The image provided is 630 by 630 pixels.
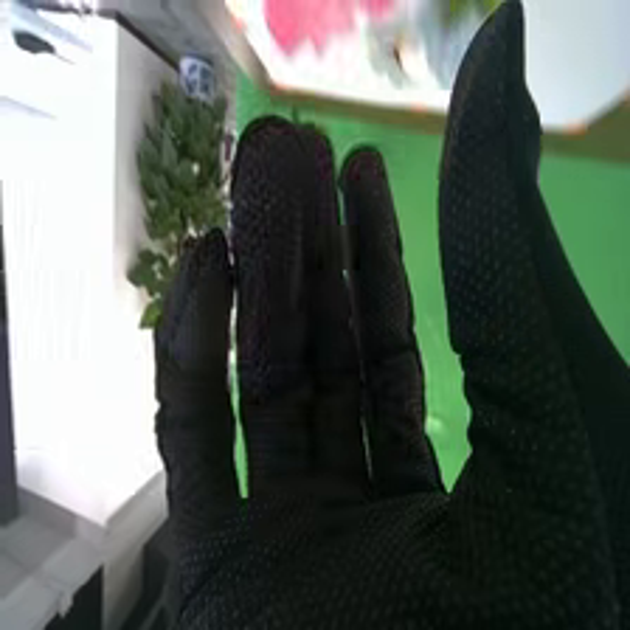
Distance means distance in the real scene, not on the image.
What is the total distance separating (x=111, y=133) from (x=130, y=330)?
0.920 meters

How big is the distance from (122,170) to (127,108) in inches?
11.23

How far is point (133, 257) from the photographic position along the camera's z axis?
271.5 centimetres

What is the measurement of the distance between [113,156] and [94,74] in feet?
1.206

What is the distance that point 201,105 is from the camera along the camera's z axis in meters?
2.686

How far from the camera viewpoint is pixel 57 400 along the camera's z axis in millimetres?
2620

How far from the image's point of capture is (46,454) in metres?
2.661

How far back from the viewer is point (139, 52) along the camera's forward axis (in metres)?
2.585

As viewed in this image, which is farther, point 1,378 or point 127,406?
point 127,406

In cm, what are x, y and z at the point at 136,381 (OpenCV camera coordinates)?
(-163.9, 34.6, 285.0)

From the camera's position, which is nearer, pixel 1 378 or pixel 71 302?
pixel 1 378

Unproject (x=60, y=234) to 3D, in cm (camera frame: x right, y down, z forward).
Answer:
(-206.5, -35.2, 252.4)

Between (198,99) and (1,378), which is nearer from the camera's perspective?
(1,378)

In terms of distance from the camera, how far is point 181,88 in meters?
2.678

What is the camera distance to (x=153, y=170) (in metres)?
2.674

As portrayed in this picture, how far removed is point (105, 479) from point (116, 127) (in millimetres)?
1619

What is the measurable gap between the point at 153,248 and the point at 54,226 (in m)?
0.710

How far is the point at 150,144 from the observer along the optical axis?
2.672m

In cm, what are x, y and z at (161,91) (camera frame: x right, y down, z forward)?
(-137.2, -109.3, 276.9)

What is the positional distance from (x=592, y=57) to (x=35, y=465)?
12.033ft

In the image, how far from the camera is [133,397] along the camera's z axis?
2832 mm
